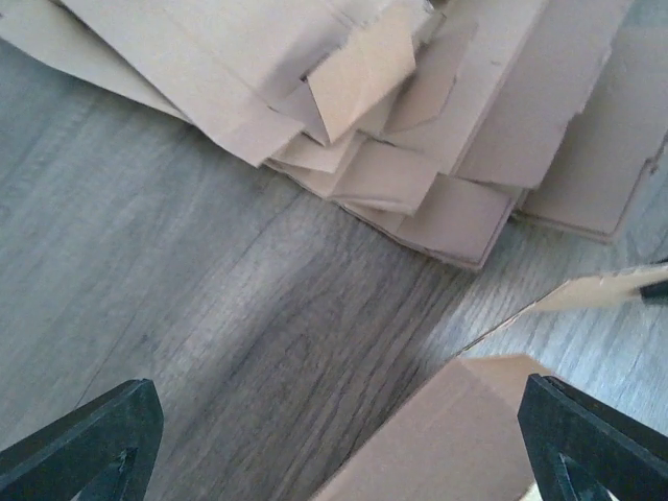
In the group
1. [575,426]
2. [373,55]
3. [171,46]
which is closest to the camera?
[575,426]

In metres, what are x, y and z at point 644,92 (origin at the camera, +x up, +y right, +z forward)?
(0.114, 0.215, 0.284)

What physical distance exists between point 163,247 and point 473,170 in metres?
0.221

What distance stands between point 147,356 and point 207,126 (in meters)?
0.155

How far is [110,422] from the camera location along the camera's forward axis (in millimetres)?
76

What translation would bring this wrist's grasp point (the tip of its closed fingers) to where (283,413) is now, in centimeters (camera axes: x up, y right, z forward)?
(-6.8, -3.6, 16.8)

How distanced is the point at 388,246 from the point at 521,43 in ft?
0.626

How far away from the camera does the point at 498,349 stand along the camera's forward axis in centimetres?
27.5

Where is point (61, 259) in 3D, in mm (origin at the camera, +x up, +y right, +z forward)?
(-4, -191, 279)

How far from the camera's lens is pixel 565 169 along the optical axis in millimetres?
285

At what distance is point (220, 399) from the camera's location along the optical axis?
0.867 ft

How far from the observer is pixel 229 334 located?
273mm

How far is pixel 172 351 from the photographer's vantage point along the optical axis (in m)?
0.269

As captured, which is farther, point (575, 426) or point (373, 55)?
point (373, 55)

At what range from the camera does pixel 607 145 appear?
27.8cm

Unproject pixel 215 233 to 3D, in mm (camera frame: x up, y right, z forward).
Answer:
(15, -86, 286)

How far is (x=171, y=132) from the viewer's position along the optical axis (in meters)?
0.300

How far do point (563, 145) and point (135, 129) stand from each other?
12.35 inches

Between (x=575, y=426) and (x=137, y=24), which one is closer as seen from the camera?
(x=575, y=426)

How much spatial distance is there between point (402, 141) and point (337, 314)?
0.130 m

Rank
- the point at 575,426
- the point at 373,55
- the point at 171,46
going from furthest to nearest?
the point at 171,46 → the point at 373,55 → the point at 575,426

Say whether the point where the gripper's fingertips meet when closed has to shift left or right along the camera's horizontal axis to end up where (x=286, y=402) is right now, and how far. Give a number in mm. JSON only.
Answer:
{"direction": "left", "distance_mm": 34}

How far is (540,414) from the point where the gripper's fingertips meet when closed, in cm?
4.4

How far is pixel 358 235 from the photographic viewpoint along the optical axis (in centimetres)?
28.8

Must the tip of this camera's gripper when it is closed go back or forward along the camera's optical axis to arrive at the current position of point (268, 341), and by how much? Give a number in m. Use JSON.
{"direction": "forward", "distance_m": 0.177}

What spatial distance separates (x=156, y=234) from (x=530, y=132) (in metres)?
0.265
